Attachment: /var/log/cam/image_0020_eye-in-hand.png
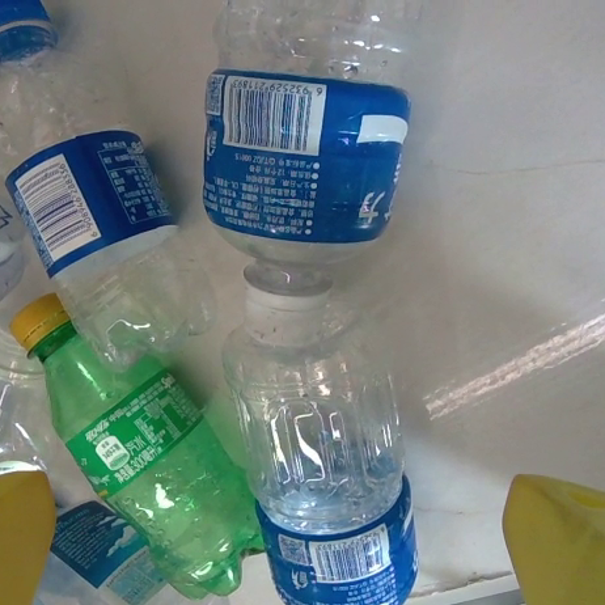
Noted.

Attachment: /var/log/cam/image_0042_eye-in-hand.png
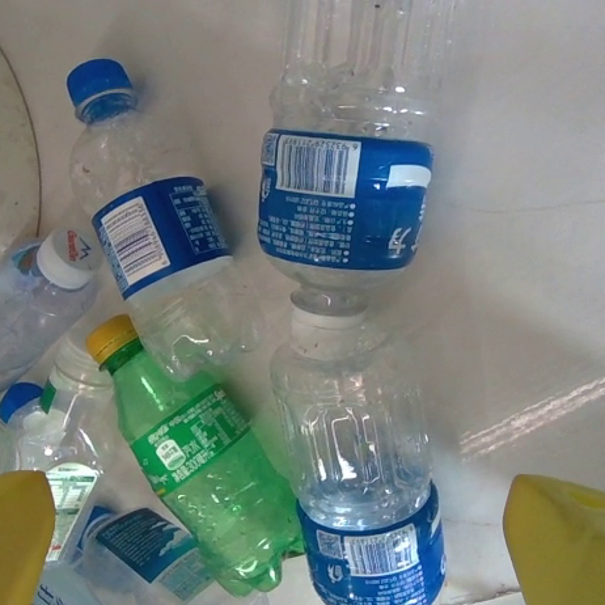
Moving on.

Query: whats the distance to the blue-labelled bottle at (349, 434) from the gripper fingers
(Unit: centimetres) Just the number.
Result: 11
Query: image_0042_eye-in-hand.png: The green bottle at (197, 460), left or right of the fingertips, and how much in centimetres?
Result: left by 4
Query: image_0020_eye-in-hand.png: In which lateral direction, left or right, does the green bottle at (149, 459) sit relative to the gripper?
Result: left
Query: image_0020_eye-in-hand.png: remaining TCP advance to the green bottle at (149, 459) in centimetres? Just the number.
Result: 10
